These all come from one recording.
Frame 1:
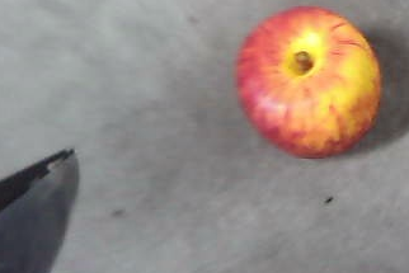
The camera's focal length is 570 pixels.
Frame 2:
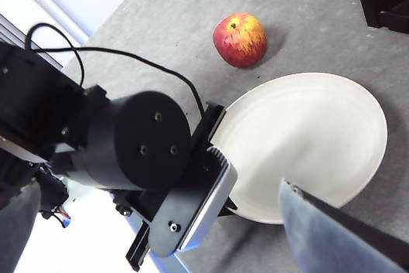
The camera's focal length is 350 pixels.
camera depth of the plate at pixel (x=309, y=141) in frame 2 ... 16 inches.
